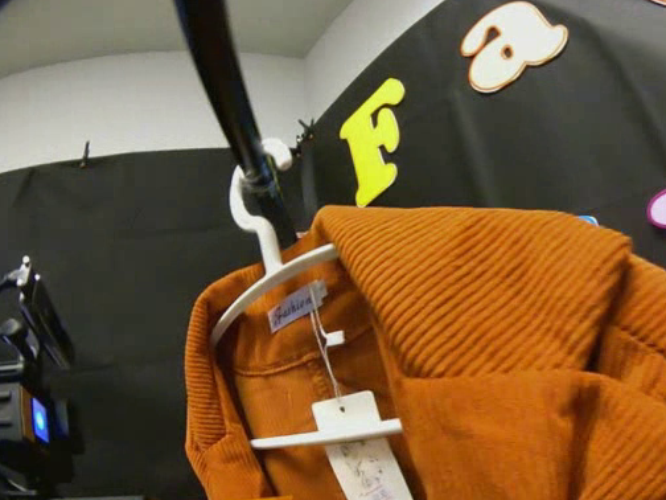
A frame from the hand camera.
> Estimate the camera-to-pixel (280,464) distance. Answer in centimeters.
about 23.0 centimetres
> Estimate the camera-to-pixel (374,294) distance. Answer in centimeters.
about 13.6 centimetres
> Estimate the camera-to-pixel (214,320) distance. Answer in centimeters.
about 25.3 centimetres
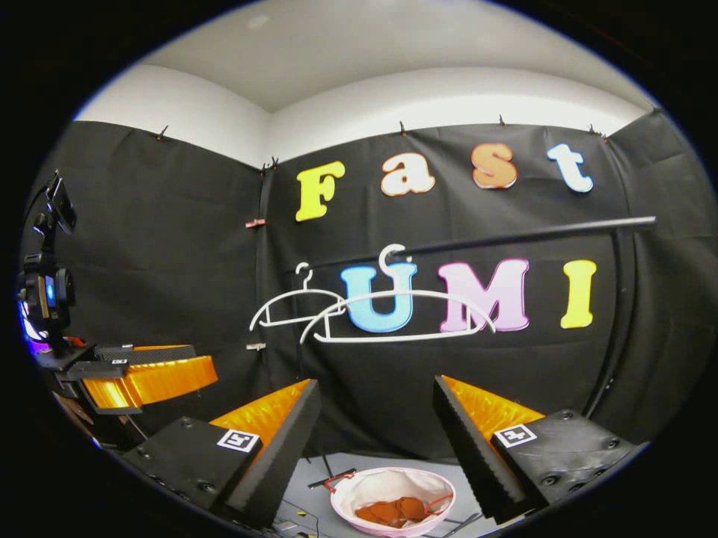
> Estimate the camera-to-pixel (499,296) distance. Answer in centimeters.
about 74.3 centimetres
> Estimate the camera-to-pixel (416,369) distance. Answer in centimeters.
about 84.4 centimetres
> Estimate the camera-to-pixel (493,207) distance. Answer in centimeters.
about 78.9 centimetres
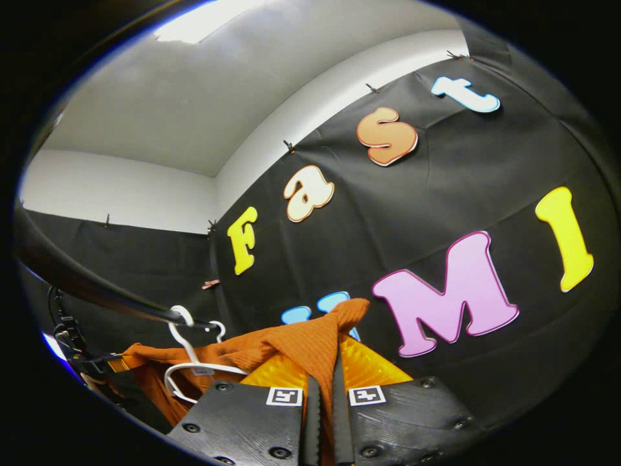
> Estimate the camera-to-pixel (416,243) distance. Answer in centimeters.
about 47.7 centimetres
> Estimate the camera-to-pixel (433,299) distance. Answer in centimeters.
about 41.1 centimetres
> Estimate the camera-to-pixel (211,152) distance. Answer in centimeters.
about 216.7 centimetres
